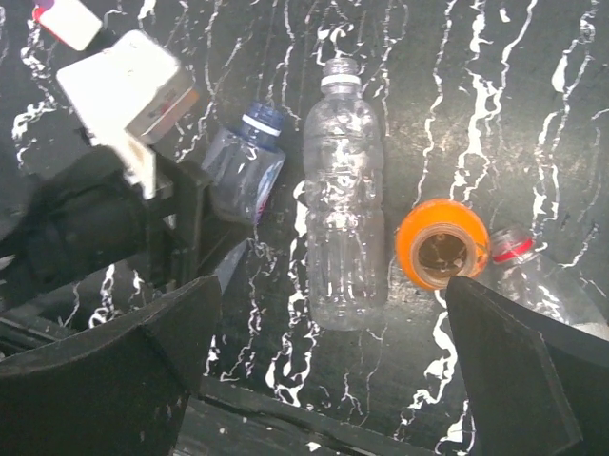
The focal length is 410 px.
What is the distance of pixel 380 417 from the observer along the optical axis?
375 mm

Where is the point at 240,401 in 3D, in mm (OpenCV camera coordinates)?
(-64, 175, 419)

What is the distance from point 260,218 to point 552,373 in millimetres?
330

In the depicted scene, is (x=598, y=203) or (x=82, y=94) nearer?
(x=82, y=94)

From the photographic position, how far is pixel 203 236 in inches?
11.17

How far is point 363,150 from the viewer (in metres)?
0.34

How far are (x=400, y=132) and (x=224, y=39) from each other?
18.3 centimetres

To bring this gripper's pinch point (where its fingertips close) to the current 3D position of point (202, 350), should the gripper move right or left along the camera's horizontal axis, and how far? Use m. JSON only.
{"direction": "left", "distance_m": 0.043}

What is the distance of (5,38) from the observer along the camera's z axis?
453 millimetres

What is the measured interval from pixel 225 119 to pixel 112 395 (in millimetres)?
337

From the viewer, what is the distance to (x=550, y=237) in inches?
12.51

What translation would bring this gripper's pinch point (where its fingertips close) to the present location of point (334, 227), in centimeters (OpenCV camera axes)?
(1.5, -2.1, 18.6)

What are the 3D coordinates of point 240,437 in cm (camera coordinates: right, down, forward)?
(-6.5, 21.4, 42.3)

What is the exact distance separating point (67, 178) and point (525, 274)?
30.4cm

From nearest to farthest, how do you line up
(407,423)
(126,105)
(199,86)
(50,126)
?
(126,105)
(407,423)
(199,86)
(50,126)

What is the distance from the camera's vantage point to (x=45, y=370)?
69mm

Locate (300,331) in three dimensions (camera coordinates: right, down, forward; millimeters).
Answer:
(-3, 97, 390)

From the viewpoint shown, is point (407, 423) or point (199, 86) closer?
point (407, 423)

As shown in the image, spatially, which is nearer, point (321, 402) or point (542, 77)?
point (542, 77)

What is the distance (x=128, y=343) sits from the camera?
90 millimetres

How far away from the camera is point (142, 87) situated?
200 mm

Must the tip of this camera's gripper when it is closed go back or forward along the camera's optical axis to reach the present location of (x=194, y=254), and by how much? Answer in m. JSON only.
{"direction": "forward", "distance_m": 0.119}

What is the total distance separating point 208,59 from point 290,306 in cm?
24.2

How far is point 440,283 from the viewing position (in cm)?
24.8

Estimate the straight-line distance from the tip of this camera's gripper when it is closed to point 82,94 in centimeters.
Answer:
14.9

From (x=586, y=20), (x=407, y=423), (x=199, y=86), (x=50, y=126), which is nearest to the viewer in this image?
(x=586, y=20)

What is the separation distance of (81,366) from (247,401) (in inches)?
14.72
